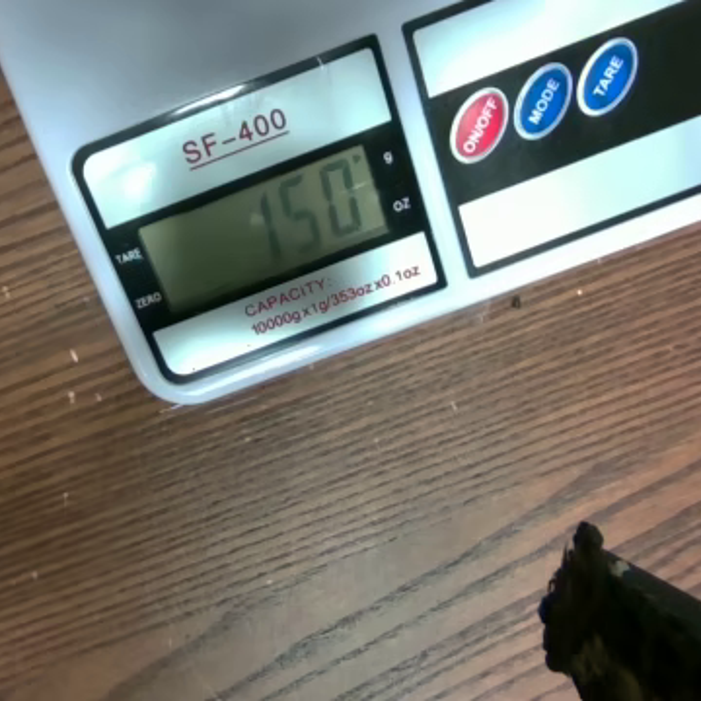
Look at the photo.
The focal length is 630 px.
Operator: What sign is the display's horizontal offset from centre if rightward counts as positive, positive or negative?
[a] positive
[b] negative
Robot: b
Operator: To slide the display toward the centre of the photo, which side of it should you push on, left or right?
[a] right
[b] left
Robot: b
